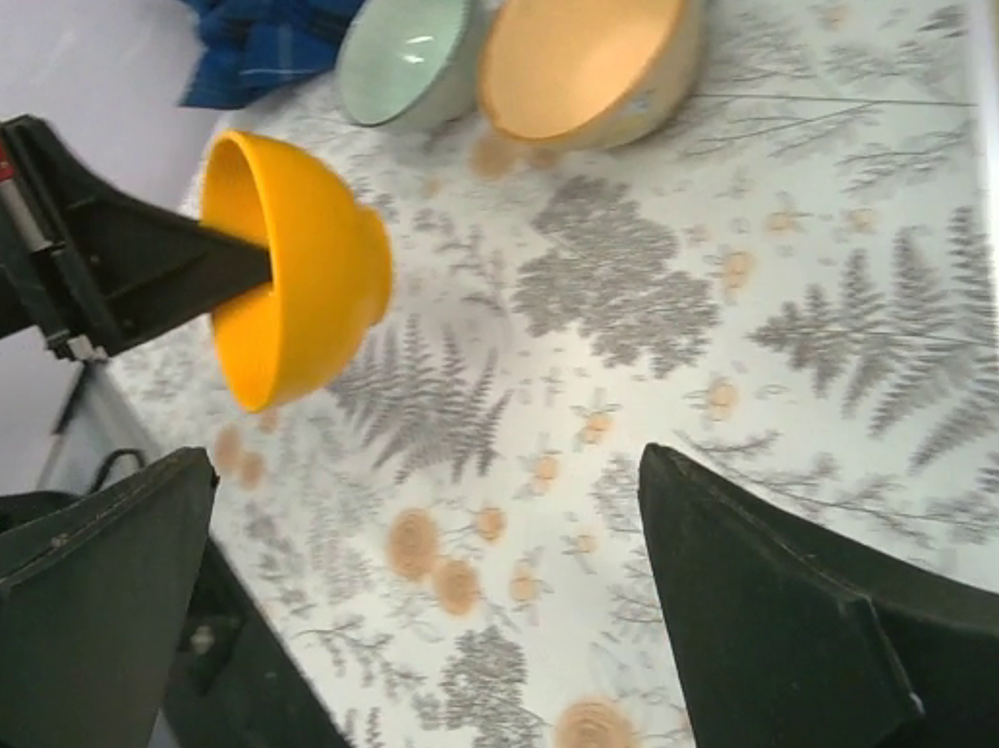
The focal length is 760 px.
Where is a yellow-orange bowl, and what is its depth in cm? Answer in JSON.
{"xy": [290, 331], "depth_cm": 26.3}
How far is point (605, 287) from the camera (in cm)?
38.1
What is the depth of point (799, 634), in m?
0.085
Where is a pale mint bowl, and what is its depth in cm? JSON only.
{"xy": [406, 64], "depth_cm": 49.3}
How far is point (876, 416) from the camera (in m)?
0.284
